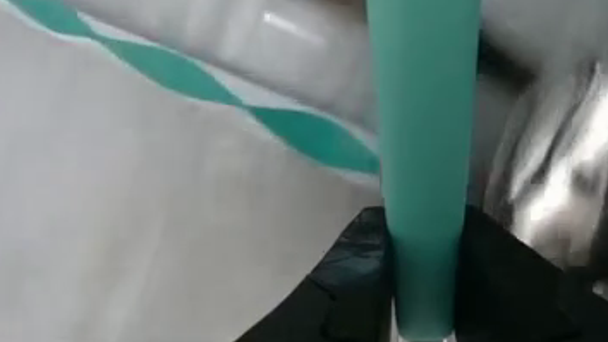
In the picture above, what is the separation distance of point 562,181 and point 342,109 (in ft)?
0.140

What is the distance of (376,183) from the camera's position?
0.365 feet

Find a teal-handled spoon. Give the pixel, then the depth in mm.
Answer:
(421,67), 73 mm

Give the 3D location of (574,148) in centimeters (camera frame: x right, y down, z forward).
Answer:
(4.6, -0.4, 9.0)

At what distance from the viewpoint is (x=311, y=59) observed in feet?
0.355

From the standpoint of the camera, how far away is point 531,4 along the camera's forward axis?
10.0 cm

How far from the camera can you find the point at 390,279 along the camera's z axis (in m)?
0.091

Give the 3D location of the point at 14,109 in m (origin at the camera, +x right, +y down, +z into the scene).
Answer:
(-0.060, -0.013, 0.120)

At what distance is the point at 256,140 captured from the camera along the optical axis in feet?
0.373

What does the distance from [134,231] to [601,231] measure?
3.63 inches

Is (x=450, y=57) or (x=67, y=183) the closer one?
(x=450, y=57)

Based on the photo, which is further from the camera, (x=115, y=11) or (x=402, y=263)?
(x=115, y=11)

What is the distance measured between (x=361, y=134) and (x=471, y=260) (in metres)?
0.036

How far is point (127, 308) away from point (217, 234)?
0.088 feet

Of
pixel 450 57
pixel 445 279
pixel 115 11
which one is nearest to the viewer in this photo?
pixel 450 57

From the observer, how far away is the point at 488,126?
0.105 meters

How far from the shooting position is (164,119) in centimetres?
11.6

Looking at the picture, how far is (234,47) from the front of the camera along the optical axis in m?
0.110
